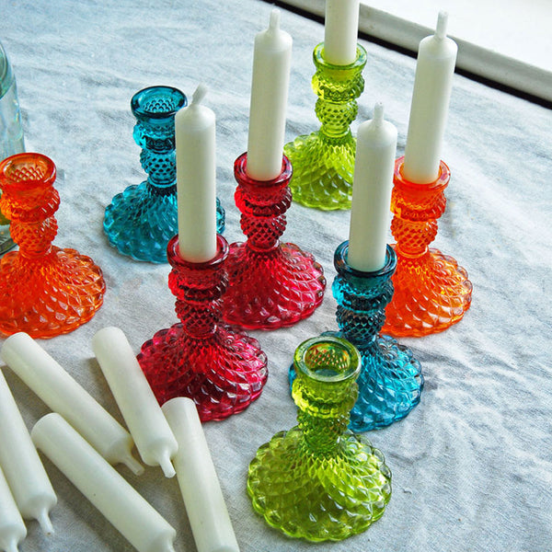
What's the red glass candle holder at column 202, row 343's width? Report lengths in centimetres.
7.0cm.
What's the blue glass candle holder at column 376, row 350's width? Report lengths in centimetres.
6.8cm.
What's the glass candle holder at column 321, row 454's width? Report lengths in centimetres.
6.9cm.
What's the white taper candle at column 197, row 180's width? Report lengths in centimetres.
2.1cm.
From where the camera stands, is the orange glass candle holder at column 422, row 264 or the glass candle holder at column 321, row 454 closer?
The glass candle holder.
The red glass candle holder at column 202, row 343 is how far from the camera? Report lengths in centimetres.
92.9cm.
How much does the orange glass candle holder at column 422, row 264 measure along its longest side? Report lengths in centimetres.
11.0cm.
